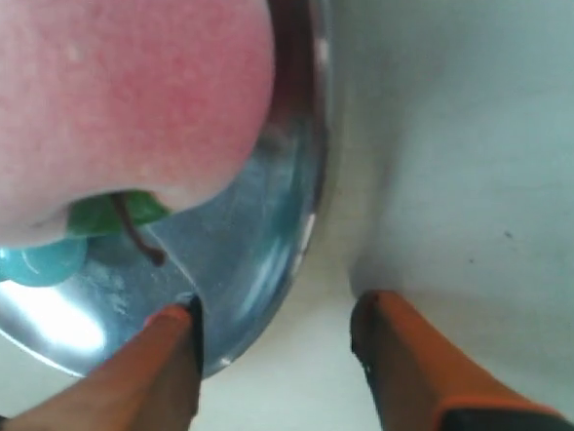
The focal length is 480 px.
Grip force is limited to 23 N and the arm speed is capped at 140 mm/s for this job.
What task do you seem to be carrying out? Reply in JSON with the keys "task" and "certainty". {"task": "picking up a fruit-like object from a metal dish, or placing it there", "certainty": "moderate"}
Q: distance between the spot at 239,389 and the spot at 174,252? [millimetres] Around 65 millimeters
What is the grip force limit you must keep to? 23 N
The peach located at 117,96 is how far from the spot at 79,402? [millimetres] Around 47 millimeters
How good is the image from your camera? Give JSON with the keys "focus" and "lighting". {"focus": "soft and somewhat blurry", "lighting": "fairly bright, with a glare spot on the metal"}
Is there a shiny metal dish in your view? Yes, a shiny metal dish is in view.
